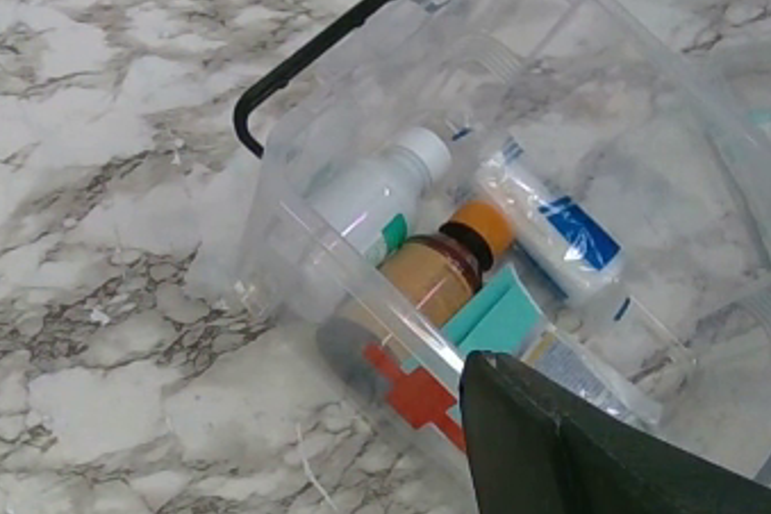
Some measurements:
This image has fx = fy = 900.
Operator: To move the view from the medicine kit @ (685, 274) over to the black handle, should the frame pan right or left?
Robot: Left.
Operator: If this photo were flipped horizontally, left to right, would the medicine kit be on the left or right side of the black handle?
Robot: Left.
